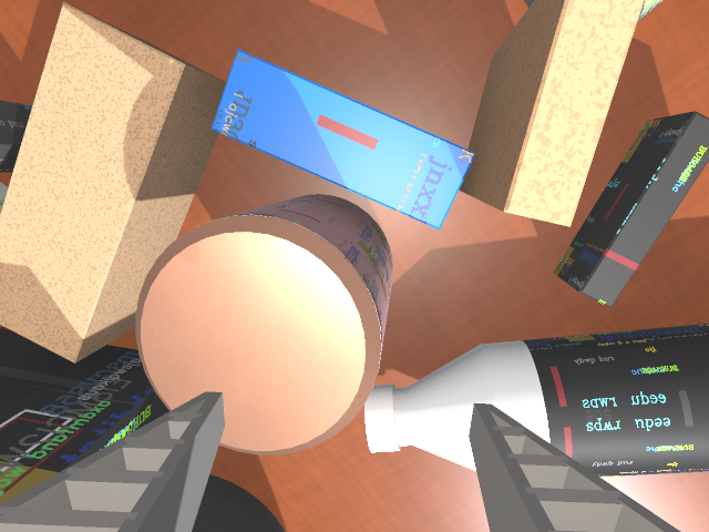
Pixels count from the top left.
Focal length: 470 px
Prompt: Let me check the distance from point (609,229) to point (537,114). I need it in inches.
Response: 4.2

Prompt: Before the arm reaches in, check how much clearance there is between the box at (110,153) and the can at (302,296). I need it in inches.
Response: 1.5

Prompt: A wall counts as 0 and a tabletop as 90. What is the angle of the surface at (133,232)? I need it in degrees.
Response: 0

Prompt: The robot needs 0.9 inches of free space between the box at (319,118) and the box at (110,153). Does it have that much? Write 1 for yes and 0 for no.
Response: 0

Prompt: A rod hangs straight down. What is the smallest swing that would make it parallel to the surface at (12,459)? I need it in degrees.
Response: 0

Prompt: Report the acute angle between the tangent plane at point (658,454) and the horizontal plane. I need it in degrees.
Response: 15

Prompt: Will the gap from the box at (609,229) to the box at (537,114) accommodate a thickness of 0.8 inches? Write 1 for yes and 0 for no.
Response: 1

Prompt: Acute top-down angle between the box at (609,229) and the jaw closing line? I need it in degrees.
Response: 66

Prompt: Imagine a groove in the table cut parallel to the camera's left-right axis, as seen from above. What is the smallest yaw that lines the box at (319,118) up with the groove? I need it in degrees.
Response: 23

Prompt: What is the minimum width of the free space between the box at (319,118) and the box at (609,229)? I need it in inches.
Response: 2.5

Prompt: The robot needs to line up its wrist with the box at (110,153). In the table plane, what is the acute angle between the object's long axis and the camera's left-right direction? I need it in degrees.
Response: 64

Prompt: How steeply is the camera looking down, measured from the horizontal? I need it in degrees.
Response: 76

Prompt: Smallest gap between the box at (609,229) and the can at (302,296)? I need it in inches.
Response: 3.0

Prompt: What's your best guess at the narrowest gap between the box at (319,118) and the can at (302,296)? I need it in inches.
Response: 0.3

